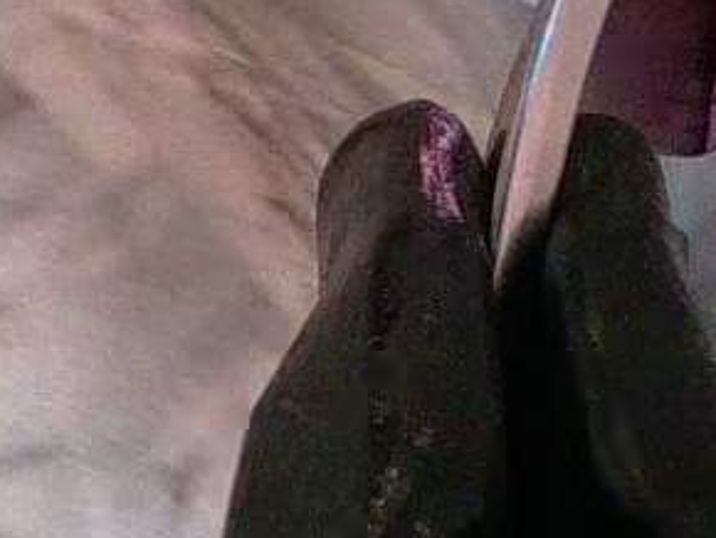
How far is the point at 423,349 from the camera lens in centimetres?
6.6

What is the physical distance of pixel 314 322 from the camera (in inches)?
2.89

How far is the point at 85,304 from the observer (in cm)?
91.6

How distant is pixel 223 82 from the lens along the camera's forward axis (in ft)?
3.567

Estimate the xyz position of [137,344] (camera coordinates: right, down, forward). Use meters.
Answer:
(-0.198, 0.065, 0.930)

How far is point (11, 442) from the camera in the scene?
0.841 metres

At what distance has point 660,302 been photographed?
0.227 feet

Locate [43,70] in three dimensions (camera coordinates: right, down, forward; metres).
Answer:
(-0.304, -0.193, 0.969)

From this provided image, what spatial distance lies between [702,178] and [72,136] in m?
0.919

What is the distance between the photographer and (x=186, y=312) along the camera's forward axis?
3.173 feet

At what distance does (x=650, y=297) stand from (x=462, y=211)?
0.017 metres

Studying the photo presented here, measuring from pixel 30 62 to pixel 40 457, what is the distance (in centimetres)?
37.3

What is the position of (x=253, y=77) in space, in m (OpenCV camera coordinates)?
(-0.117, -0.214, 1.111)

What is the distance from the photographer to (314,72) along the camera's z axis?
46.05 inches

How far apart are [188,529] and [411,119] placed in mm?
850

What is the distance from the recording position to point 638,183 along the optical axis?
0.268 ft
